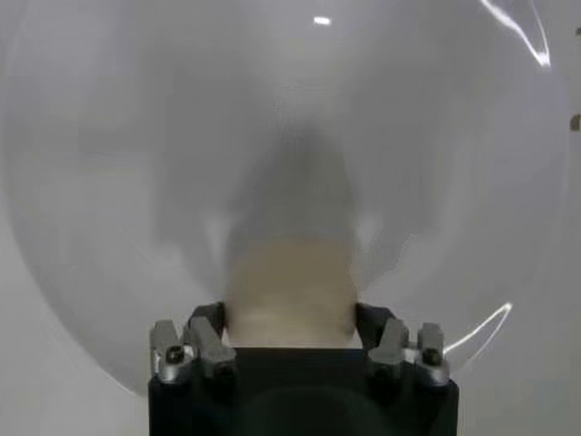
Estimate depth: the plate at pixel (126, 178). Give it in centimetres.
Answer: roughly 22.0 cm
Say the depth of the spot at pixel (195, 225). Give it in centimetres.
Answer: roughly 23.0 cm
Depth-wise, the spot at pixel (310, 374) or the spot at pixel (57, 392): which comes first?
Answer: the spot at pixel (310, 374)
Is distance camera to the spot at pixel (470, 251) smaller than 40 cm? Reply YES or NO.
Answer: YES
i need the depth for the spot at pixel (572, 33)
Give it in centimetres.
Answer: roughly 25.4 cm
